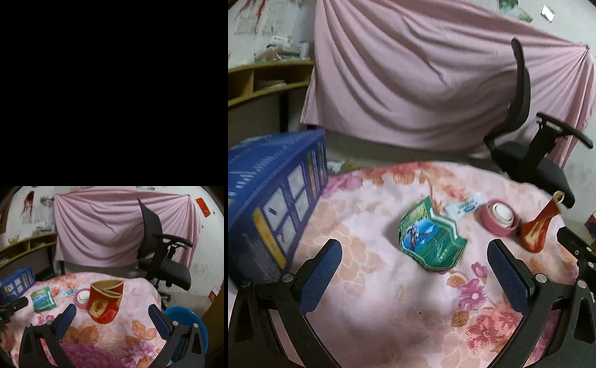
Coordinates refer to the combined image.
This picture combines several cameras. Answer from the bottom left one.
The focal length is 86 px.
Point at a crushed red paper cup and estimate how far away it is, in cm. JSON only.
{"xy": [105, 299], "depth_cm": 15.5}
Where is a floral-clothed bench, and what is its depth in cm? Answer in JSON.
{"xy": [140, 327], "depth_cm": 14.2}
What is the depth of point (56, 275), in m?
1.297
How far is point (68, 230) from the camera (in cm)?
85.7
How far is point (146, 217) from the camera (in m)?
0.435
